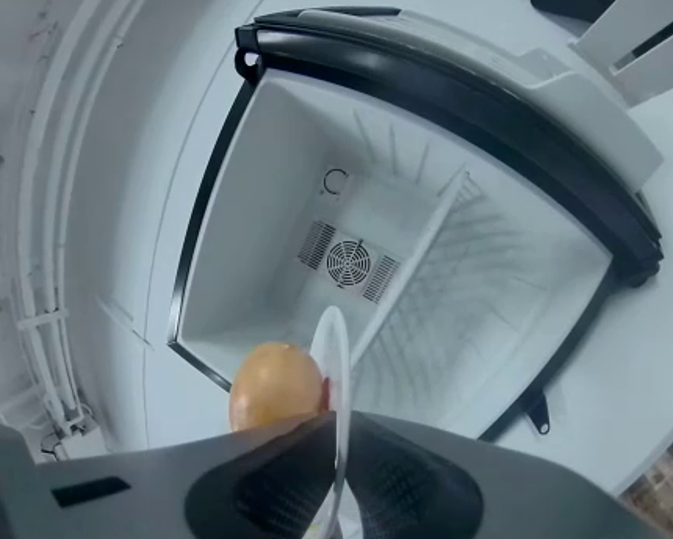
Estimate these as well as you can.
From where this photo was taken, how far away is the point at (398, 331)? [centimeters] 43 centimeters
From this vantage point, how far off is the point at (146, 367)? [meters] 1.36 meters
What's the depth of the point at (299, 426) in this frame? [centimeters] 9 centimeters
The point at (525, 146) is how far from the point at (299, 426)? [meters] 0.24 meters
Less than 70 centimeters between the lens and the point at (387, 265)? yes
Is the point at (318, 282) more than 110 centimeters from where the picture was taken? no
